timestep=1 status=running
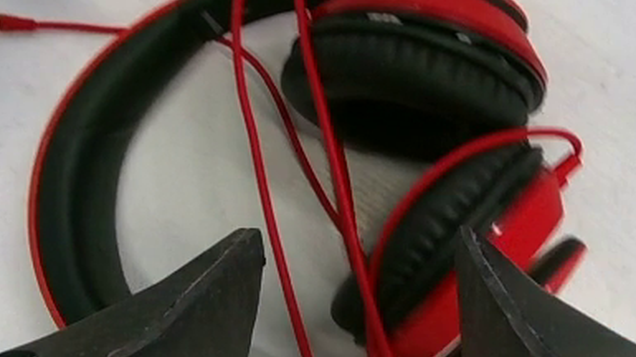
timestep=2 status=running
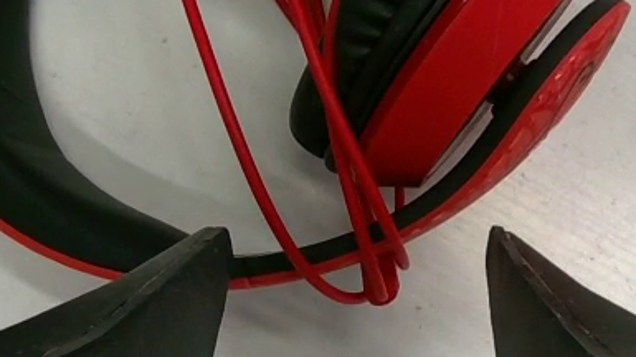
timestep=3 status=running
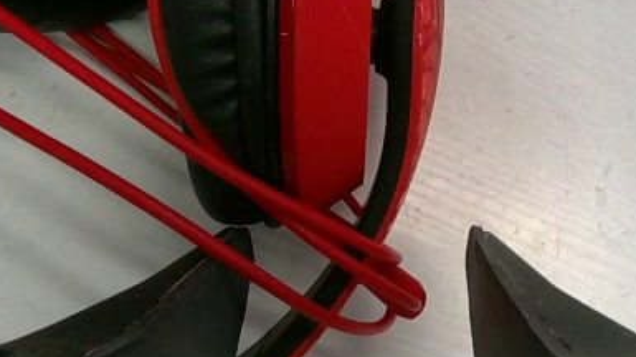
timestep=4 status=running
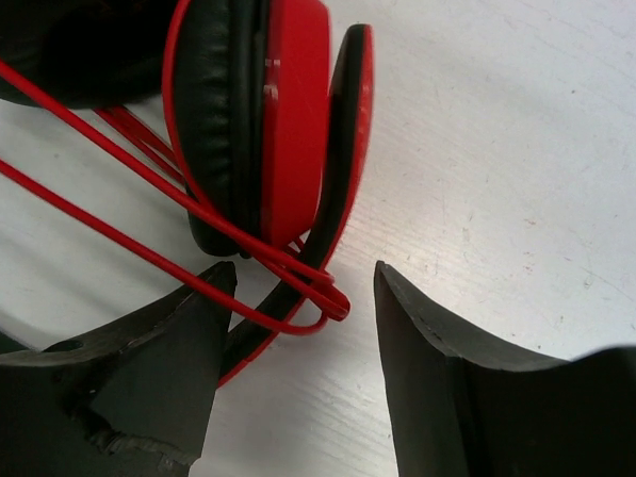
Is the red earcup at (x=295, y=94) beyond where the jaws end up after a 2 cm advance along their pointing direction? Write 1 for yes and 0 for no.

0

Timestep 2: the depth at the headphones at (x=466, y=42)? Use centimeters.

12.7 cm

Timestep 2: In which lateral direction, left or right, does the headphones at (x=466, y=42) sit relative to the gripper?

Right

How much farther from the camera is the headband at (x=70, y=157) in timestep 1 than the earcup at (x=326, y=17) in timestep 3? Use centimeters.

10.8 cm

